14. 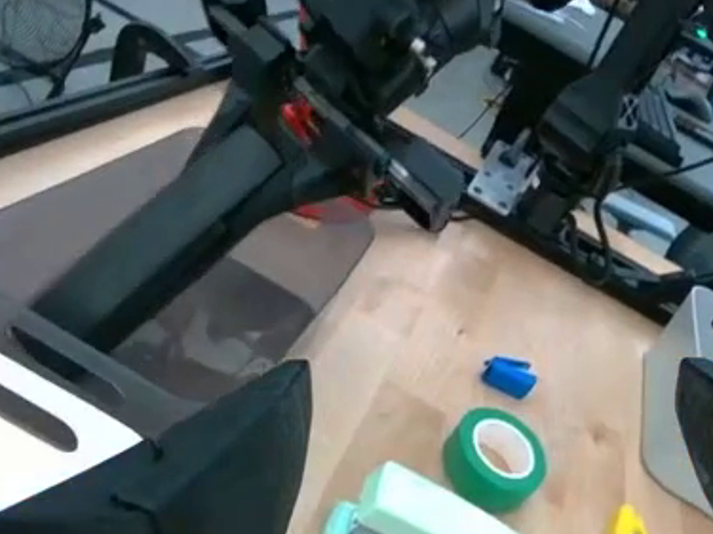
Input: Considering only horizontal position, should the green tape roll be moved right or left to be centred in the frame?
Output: left
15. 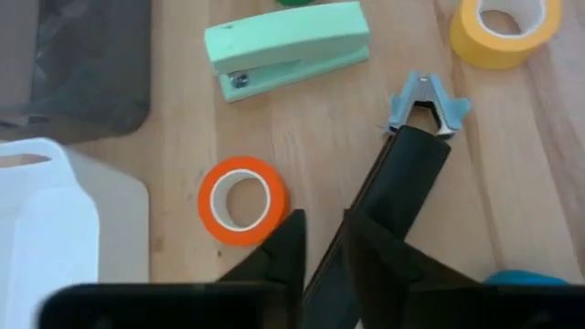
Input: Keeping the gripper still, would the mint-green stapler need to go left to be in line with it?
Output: no
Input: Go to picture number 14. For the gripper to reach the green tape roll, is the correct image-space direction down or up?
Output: down
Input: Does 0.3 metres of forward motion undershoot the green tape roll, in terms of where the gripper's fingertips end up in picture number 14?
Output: no
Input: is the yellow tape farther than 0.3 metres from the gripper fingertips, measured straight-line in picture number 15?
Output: no
